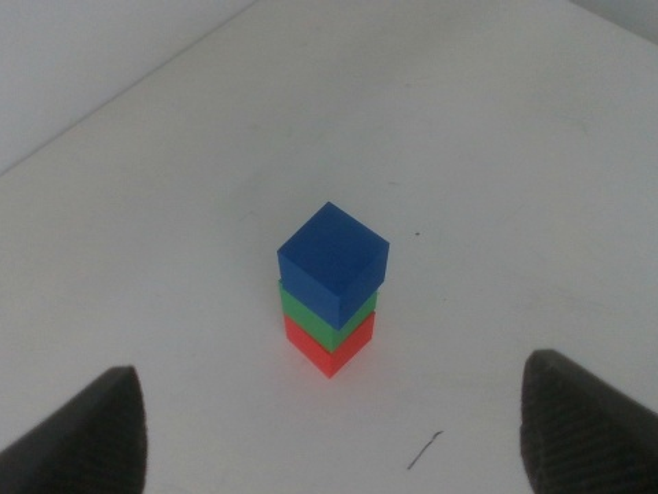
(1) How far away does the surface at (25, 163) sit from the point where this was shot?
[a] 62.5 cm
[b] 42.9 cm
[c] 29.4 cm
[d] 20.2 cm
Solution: [a]
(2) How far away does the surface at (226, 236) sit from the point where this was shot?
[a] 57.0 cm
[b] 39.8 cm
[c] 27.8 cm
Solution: [a]
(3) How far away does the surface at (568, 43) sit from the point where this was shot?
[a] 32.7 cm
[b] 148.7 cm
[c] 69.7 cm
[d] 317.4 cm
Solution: [c]
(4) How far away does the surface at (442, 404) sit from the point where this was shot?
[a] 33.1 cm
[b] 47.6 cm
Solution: [b]
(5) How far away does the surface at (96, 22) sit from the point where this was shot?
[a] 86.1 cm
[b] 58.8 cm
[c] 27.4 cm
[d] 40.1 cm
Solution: [b]
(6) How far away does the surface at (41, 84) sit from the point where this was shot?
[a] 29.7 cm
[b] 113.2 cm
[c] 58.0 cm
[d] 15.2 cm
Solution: [c]
